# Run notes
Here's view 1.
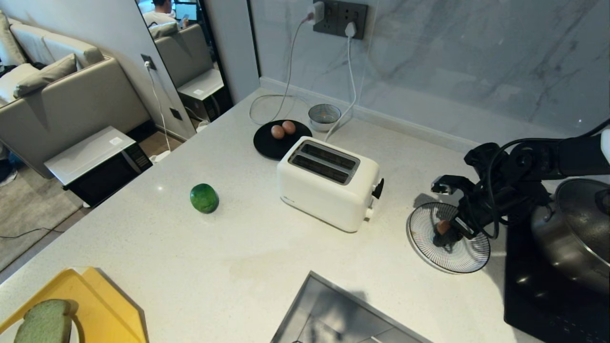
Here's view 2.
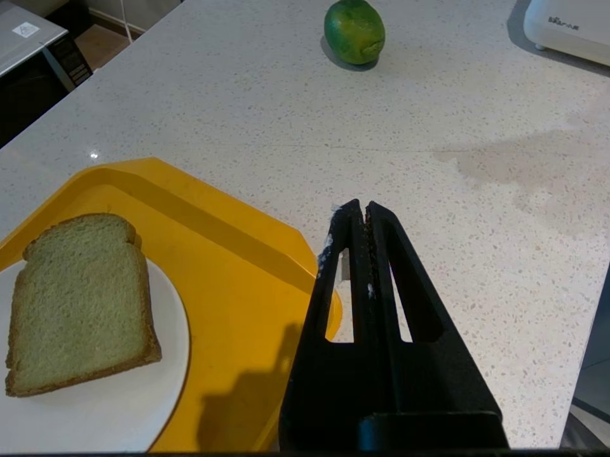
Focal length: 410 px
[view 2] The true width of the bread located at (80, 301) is 11 cm.
